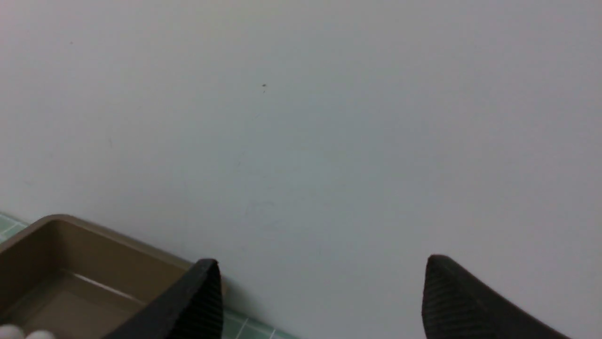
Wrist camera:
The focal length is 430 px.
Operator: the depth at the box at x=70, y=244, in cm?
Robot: Maybe 66.6 cm.
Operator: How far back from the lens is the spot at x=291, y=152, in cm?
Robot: It's roughly 52.5 cm from the lens.
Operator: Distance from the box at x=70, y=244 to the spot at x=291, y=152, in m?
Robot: approx 0.400 m
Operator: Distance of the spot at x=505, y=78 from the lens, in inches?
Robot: Somewhere near 16.6 in.
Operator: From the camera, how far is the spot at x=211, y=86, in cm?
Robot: 51.3 cm from the camera.
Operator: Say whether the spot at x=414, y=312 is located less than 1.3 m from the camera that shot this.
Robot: yes
